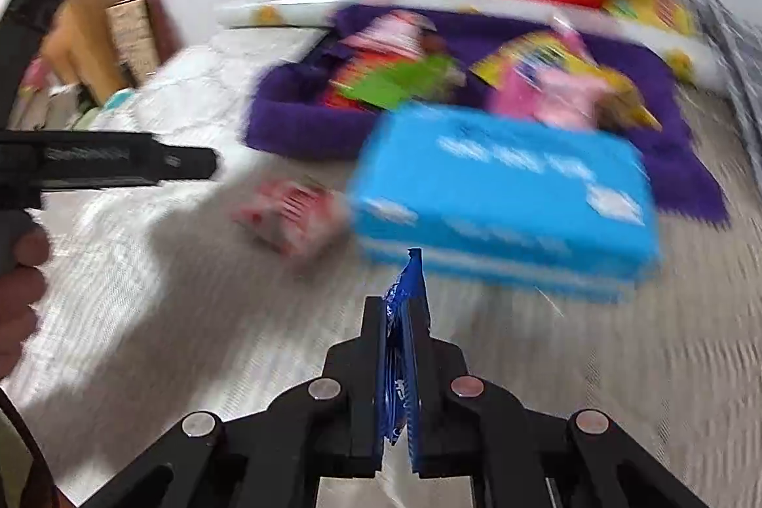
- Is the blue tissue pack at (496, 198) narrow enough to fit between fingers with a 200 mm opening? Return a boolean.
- True
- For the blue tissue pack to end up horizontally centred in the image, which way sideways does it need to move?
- Left.
